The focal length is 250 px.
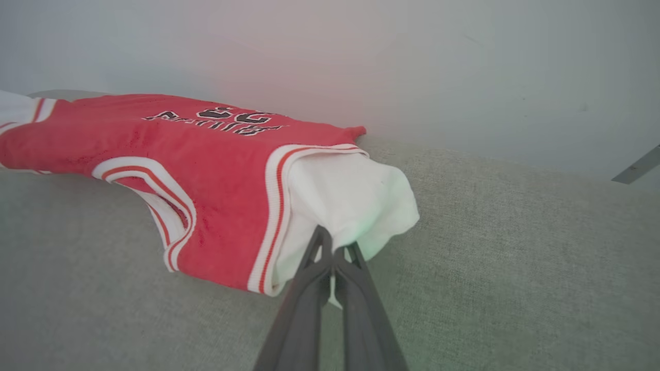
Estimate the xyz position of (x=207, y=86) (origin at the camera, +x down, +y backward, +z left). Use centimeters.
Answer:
(-16.7, -43.3, 21.0)

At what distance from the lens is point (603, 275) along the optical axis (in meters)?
0.165

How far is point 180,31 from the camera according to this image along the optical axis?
353 millimetres

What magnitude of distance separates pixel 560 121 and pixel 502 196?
0.200 meters

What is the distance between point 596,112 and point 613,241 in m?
0.194

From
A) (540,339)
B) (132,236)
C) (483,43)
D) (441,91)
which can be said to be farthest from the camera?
(441,91)

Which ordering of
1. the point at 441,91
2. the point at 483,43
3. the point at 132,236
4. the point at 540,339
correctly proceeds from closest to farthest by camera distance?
1. the point at 540,339
2. the point at 132,236
3. the point at 483,43
4. the point at 441,91

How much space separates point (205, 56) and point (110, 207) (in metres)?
0.264

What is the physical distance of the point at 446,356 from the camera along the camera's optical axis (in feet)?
0.480

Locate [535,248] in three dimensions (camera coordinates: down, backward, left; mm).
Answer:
(45, -178, -146)

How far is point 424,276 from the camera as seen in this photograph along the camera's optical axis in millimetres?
172

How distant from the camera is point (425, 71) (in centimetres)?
30.8

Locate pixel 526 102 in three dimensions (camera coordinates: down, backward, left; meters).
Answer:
(-0.099, -0.304, -0.237)

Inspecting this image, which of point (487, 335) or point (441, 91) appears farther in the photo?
point (441, 91)

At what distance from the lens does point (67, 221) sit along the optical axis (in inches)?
8.65

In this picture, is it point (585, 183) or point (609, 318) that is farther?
point (585, 183)

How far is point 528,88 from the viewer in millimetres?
288

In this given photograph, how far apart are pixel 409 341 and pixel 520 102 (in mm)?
308

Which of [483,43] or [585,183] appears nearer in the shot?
[585,183]

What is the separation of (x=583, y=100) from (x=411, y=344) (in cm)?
33.3

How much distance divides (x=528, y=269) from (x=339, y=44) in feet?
0.967

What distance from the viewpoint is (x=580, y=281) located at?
16.4 centimetres

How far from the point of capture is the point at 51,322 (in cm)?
17.3
